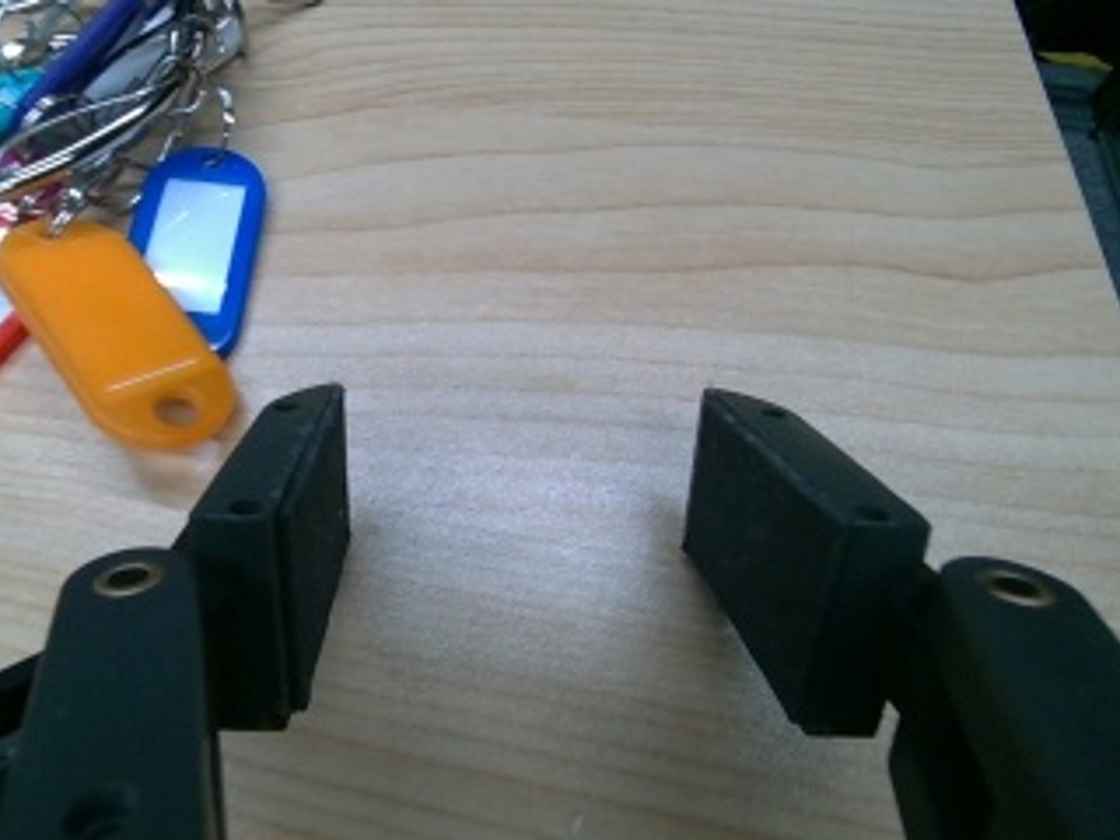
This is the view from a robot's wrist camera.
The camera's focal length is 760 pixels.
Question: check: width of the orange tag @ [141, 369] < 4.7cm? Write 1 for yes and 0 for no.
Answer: 1

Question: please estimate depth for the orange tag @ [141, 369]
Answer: 11.3cm

